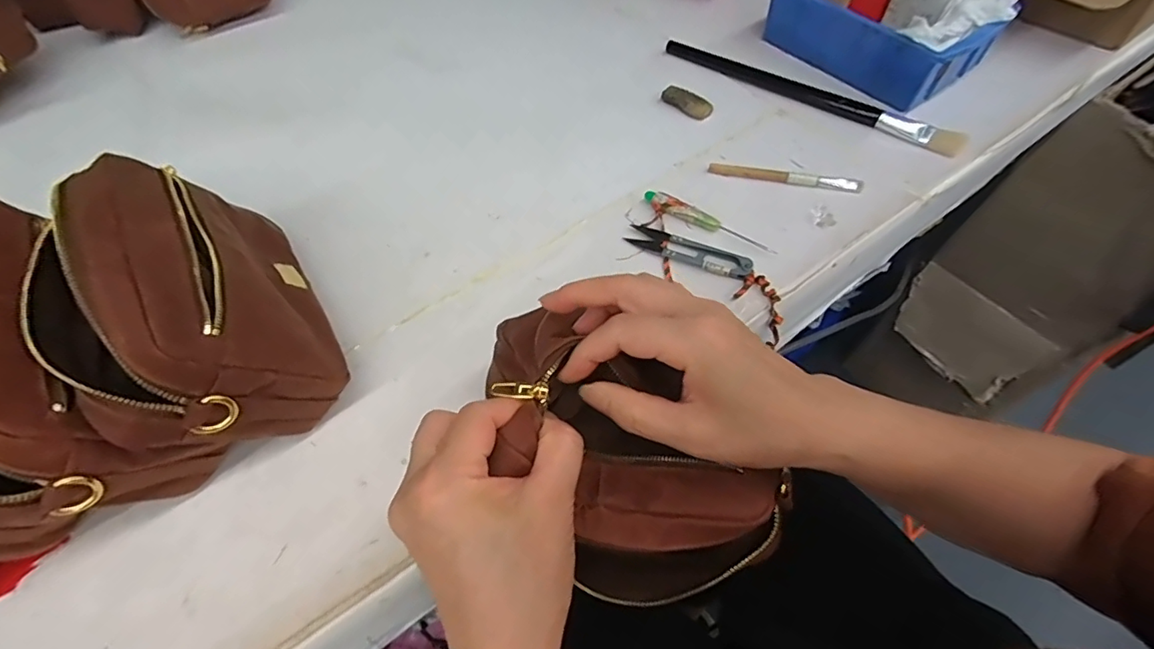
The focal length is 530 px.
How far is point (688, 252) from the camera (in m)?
0.412
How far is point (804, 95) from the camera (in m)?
0.512
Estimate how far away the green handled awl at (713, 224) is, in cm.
43.4
